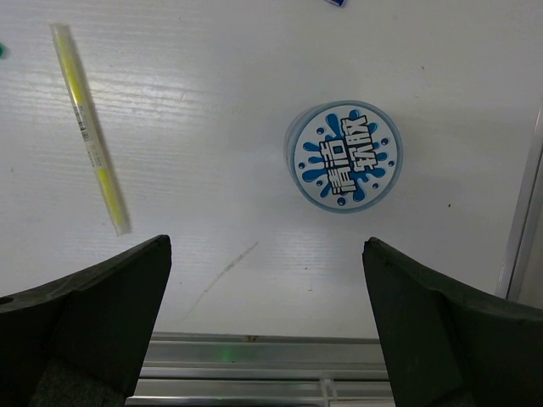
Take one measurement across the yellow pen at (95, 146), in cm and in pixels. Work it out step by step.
True span ≈ 15.3 cm
Endpoints: (58, 24), (122, 233)
Apparent span = √((122 − 58)² + (233 − 24)²) = 219 px
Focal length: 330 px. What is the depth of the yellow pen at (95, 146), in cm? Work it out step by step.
Depth = focal length × true span ÷ apparent span = 330 × 15.3 ÷ 219 = 23.1 cm
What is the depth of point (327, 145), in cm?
18.3
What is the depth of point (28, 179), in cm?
24.9
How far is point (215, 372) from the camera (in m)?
0.308
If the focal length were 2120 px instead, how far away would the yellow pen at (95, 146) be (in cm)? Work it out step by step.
Depth = focal length × true span ÷ apparent span = 2120 × 15.3 ÷ 219 = 148.1 cm
